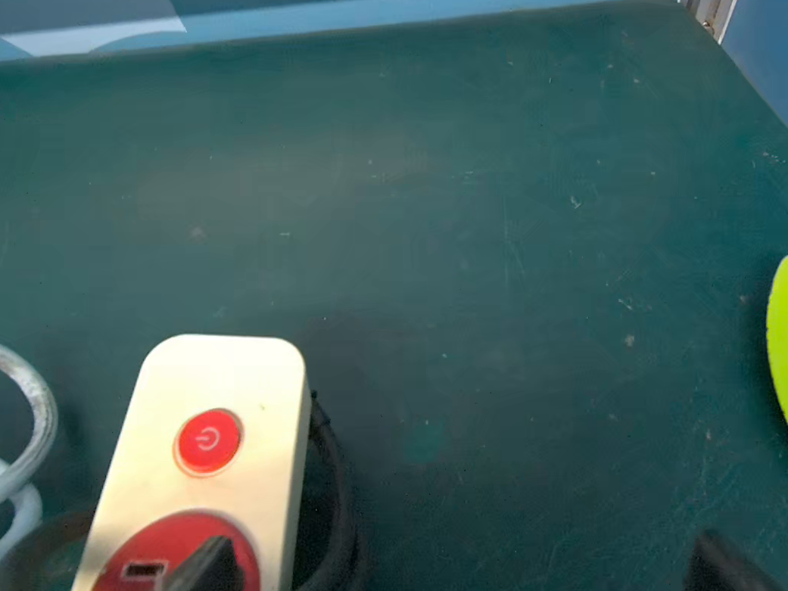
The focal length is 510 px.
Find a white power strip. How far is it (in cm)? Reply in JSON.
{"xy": [207, 467], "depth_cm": 13.2}
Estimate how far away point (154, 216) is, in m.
0.274
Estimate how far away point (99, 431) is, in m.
0.203
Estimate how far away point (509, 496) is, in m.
0.186
